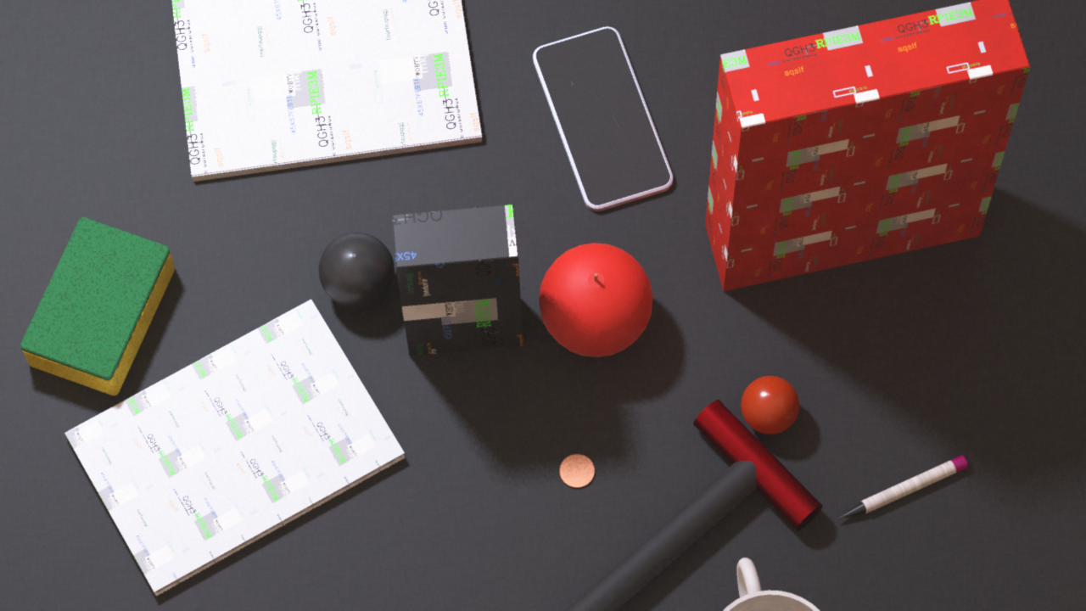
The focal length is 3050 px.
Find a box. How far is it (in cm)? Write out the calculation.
Pixel: (861, 141)
Edges: (710, 175), (1017, 110)
Size in pixels = √((1017 - 710)² + (175 - 110)²) = 314 px
Physical size ≈ 22.7 cm
Depth = focal length × physical size / size in pixels = 3050 × 22.7 / 314 = 220.5 cm
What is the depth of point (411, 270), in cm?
213.2
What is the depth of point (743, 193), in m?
2.14
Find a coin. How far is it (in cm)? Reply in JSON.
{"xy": [577, 471], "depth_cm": 224.6}
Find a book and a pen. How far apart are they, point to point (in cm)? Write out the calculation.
Book: at (321, 81), depth ≈ 236.0 cm
Pen: at (908, 486), depth ≈ 223.0 cm
Difference across the image ≈ 53.4 cm
Depth difference = 236.0 - 223.0 = 13.0 cm
Total distance = √(difference across the image² + depth difference²) = √(53.4² + 13.0²) = 55.0 cm
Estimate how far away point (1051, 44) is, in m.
2.38
